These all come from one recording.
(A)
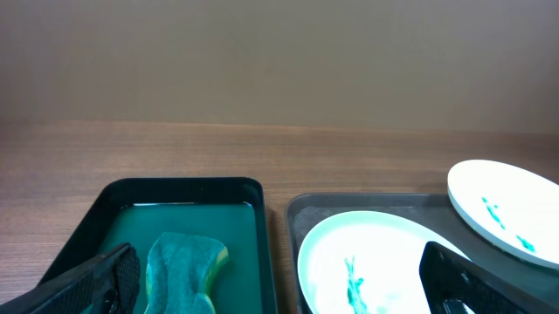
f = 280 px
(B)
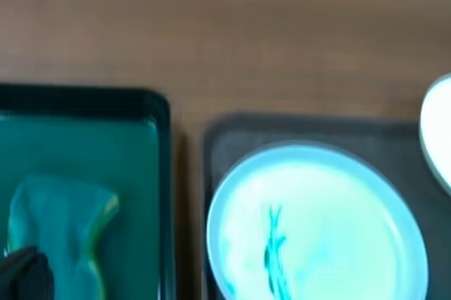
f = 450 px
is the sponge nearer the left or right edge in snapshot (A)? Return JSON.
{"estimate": "left"}
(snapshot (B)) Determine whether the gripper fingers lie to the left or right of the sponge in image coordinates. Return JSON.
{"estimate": "right"}
